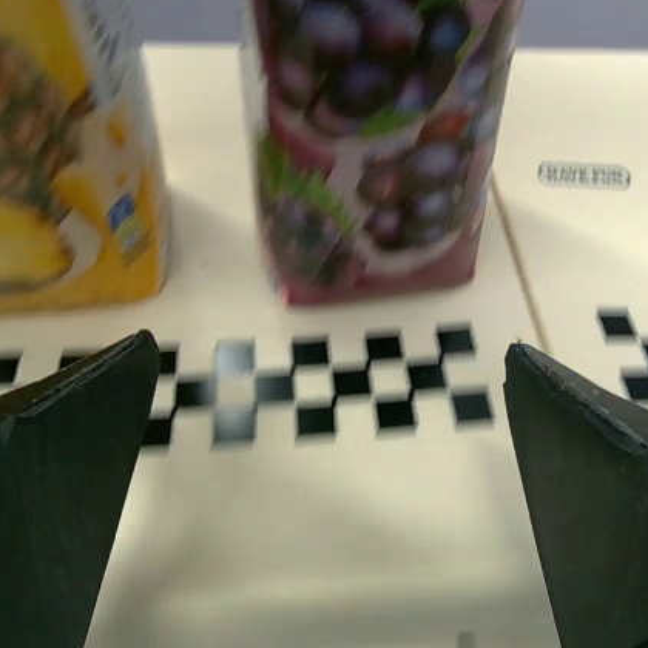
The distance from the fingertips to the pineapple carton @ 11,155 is nine centimetres.
